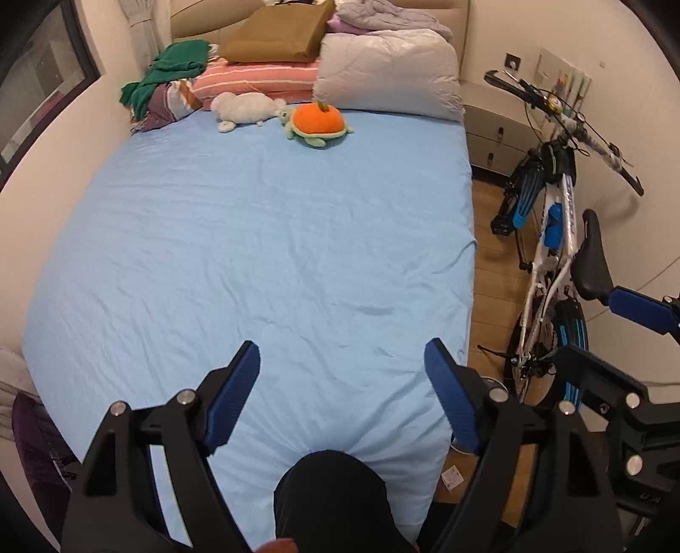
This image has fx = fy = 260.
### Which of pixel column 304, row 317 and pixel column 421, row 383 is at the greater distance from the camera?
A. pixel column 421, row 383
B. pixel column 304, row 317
B

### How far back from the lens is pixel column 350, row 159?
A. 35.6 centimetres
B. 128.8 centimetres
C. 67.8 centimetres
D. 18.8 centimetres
C

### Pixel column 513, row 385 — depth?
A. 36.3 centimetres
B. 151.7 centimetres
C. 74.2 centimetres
C

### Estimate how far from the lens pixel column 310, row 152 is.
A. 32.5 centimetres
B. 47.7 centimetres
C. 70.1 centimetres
C

